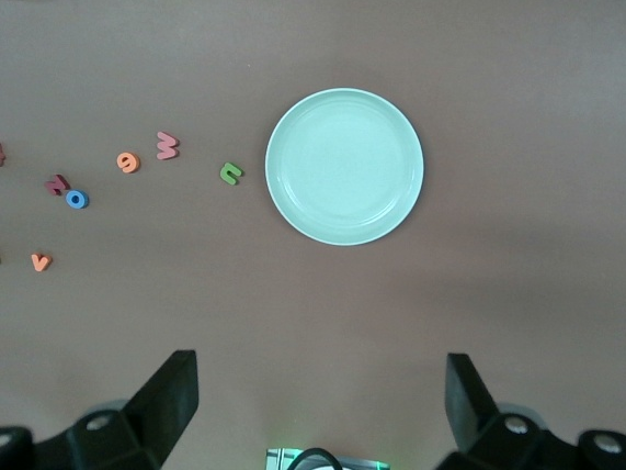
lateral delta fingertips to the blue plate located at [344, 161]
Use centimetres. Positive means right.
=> +0.3
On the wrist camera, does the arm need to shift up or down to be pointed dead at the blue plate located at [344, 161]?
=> up
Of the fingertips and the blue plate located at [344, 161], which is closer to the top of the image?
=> the blue plate located at [344, 161]
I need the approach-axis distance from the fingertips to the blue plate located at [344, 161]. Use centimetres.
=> 39.8
